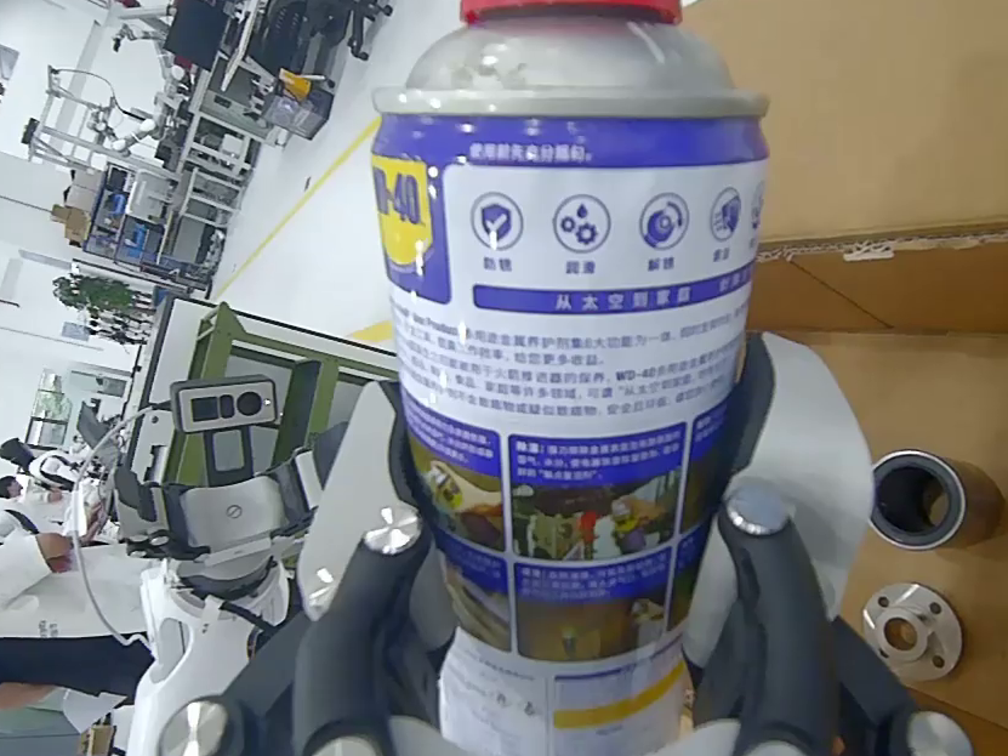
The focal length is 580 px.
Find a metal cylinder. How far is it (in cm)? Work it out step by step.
Pixel: (963, 502)
Edge pixels: (935, 548), (939, 456)
Apparent size = sqrt((939 - 935)^2 + (548 - 456)^2) = 92 px
Real size ≈ 4.5 cm
Depth = focal length * real size / apparent size = 580 * 4.5 / 92 = 28.4 cm
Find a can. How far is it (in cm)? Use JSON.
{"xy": [570, 178], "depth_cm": 6.8}
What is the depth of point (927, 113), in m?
0.210
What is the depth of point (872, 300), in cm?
30.2
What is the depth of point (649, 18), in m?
0.077
